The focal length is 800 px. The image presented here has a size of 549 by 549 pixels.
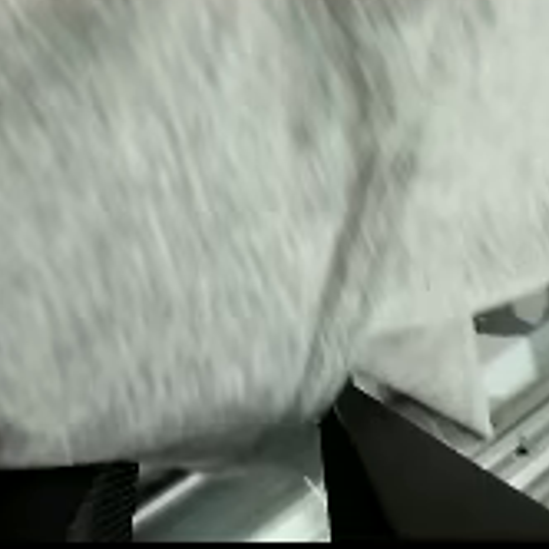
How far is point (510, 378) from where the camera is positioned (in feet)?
1.15

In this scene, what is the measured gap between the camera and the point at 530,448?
0.41m

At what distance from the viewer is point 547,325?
1.107ft

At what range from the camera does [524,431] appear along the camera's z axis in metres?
0.40

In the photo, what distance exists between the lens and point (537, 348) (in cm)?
34.7

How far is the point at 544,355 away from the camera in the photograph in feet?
1.18
